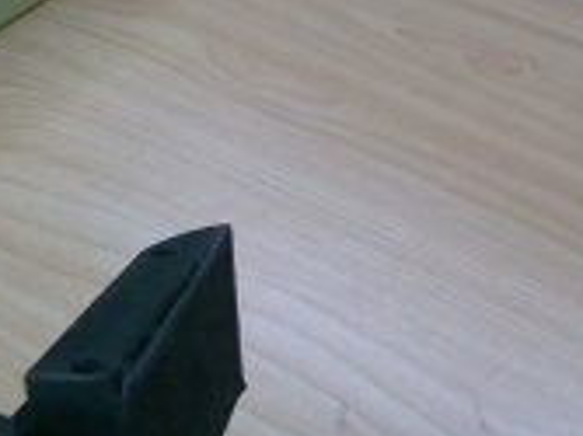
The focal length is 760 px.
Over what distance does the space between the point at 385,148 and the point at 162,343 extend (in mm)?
254

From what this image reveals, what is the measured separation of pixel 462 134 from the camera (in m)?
0.322

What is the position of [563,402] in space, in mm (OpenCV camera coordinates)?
(89, 61, 239)

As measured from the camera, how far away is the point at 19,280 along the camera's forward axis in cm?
29.4

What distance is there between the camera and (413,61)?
35.6 cm

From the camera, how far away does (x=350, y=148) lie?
323mm

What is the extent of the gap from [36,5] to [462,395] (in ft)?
0.957

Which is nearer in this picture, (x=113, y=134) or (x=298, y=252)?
(x=298, y=252)

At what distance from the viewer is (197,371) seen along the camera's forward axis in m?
0.085

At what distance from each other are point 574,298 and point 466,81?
0.124 m

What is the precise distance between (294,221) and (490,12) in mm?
165

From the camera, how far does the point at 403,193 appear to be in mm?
304

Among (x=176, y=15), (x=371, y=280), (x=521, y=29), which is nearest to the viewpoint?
(x=371, y=280)

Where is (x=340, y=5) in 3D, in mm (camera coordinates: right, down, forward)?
(26, -109, 389)

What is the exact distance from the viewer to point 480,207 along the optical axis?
29.5cm

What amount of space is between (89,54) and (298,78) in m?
0.101

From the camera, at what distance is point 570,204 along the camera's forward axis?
292 mm

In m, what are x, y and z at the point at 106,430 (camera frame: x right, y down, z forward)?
(-0.016, 0.018, 0.069)

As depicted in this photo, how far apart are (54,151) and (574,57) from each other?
23.8 cm

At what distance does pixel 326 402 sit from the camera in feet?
0.817

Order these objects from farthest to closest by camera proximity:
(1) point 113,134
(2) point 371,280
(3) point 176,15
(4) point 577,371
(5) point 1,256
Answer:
(3) point 176,15 > (1) point 113,134 > (5) point 1,256 > (2) point 371,280 > (4) point 577,371

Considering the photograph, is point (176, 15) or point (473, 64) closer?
point (473, 64)
